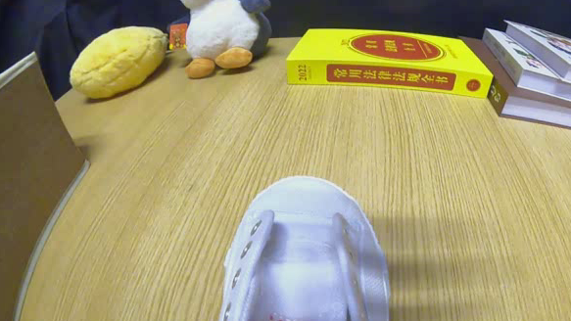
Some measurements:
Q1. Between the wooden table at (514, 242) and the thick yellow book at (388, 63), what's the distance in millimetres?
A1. 277

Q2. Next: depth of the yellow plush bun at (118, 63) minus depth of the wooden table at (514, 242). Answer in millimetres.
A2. 256

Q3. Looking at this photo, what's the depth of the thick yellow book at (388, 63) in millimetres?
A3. 362

